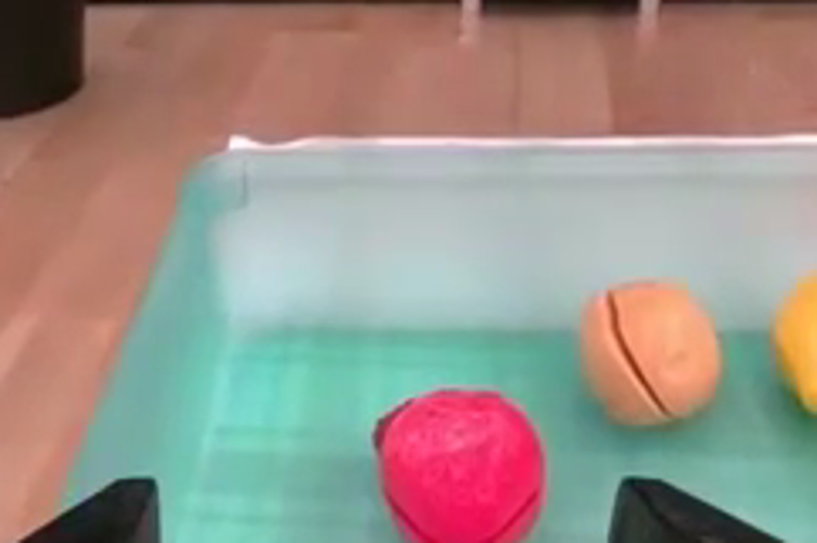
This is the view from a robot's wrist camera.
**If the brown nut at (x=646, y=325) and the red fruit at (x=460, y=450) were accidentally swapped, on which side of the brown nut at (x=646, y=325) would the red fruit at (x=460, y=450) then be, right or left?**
right

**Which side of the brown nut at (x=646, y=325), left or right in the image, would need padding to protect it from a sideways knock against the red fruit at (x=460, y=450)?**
left

